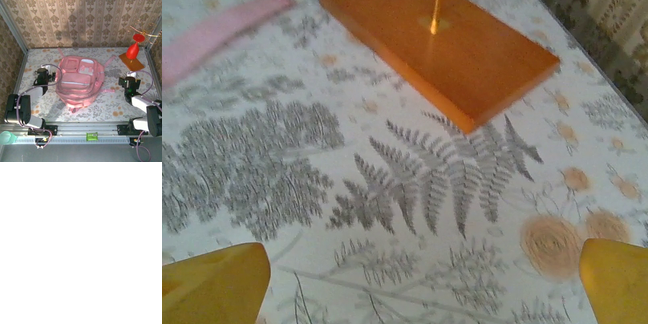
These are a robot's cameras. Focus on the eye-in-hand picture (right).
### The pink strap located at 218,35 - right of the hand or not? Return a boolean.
false

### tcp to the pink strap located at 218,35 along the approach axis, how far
0.205 m

